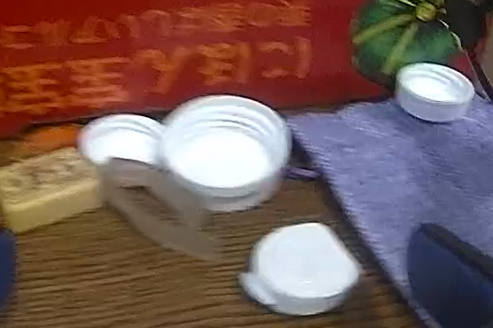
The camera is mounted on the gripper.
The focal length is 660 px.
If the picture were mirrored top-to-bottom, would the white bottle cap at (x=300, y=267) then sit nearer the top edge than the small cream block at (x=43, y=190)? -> yes
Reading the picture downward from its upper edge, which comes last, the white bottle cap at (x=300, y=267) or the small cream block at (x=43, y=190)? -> the white bottle cap
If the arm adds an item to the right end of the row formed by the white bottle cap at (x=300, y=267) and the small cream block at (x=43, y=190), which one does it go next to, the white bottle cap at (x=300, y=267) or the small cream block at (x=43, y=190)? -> the white bottle cap
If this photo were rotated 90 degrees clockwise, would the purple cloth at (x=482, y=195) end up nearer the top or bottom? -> bottom
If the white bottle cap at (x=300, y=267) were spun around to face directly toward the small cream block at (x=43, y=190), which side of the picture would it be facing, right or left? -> left
